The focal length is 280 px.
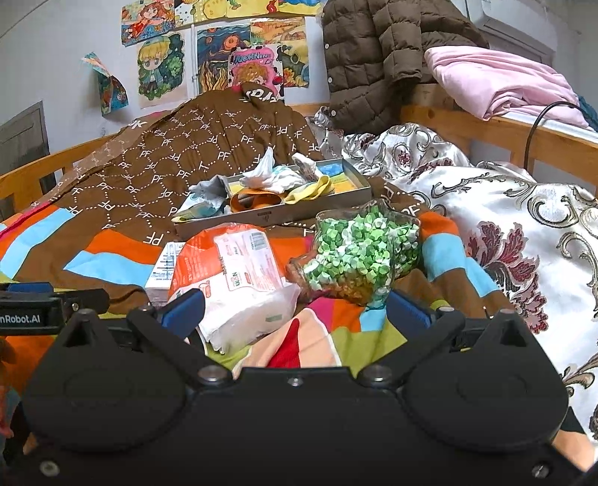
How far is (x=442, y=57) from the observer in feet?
1.594

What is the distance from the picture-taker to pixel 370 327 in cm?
27.8

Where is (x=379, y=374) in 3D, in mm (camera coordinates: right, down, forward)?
(17, 29, 59)

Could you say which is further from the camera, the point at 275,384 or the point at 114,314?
the point at 114,314

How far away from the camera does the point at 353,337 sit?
270 mm

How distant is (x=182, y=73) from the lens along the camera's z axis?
1.097 m

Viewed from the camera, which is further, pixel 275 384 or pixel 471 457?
pixel 275 384

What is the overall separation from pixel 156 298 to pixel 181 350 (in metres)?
0.341

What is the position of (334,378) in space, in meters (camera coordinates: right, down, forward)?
(0.007, 0.030, 0.060)

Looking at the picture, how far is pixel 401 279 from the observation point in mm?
302

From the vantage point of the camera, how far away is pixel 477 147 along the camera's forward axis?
1.454 ft

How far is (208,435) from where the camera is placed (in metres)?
0.041

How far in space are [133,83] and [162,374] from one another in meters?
1.554

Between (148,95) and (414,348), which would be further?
(148,95)

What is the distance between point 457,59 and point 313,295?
61.8cm

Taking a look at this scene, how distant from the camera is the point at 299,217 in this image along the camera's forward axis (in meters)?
0.499

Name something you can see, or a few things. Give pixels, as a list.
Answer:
- cream satin bedspread (523, 232)
- folded pink blanket (497, 78)
- wooden bed rail (486, 126)

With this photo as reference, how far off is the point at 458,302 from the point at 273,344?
0.622 ft
